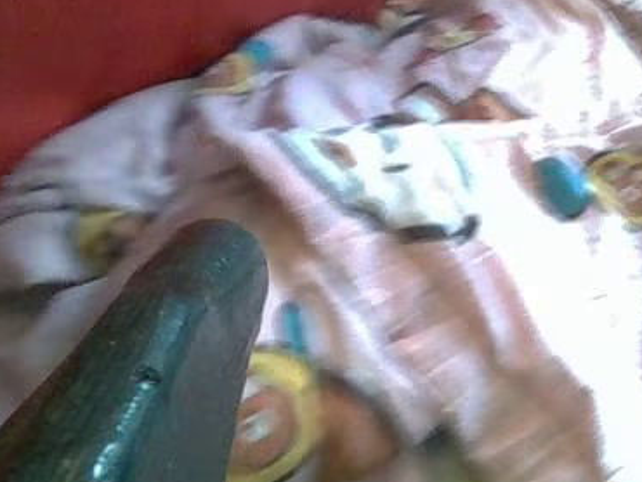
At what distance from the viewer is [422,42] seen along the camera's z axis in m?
0.788

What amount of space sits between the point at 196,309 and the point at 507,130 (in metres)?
0.524

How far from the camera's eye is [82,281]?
477 millimetres

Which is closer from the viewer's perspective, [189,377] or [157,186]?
[189,377]

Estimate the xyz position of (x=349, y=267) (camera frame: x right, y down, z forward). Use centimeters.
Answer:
(1.8, 1.7, 42.9)

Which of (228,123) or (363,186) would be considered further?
(228,123)

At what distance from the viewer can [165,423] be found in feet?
0.219

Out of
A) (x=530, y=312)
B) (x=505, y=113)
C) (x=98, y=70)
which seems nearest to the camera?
(x=530, y=312)

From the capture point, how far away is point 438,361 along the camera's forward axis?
424mm

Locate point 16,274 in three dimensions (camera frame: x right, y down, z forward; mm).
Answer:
(-190, 21, 471)

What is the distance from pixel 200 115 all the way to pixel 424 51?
0.317m

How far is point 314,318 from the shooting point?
412 mm

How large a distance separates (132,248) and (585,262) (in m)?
0.312

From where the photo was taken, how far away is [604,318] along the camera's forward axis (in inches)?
18.42

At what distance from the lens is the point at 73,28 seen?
458 millimetres

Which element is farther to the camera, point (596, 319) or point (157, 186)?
point (157, 186)

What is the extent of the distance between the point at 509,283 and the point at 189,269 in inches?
15.23

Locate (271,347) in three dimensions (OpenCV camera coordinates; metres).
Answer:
(-0.026, 0.059, 0.399)

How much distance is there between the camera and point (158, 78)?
0.588 m

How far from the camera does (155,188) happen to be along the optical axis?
50.8 centimetres

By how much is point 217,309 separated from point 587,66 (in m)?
0.721

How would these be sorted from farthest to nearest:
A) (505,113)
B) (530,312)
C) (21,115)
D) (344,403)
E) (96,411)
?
(505,113)
(21,115)
(530,312)
(344,403)
(96,411)

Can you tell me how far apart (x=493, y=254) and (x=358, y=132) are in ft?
0.410
